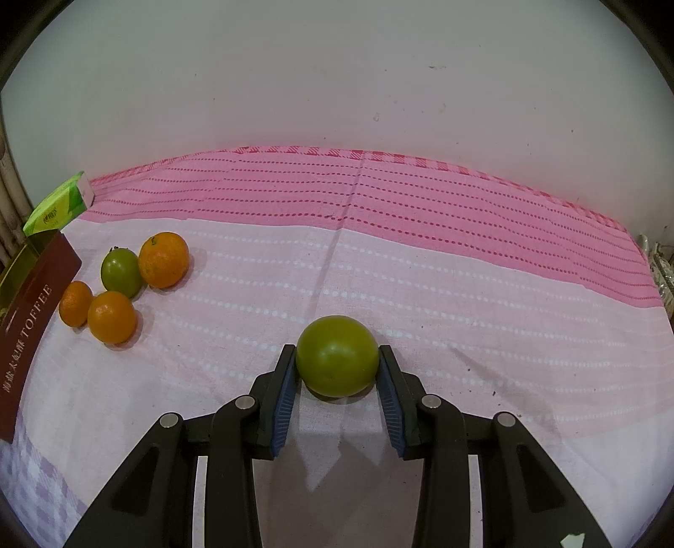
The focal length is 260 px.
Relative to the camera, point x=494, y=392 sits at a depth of 110 mm.
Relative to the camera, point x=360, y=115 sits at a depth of 252 mm.
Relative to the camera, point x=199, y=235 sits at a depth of 193 mm.
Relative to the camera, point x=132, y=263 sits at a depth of 142 mm.
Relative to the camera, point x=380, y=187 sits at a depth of 230 mm.
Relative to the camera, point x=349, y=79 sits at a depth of 221 mm.
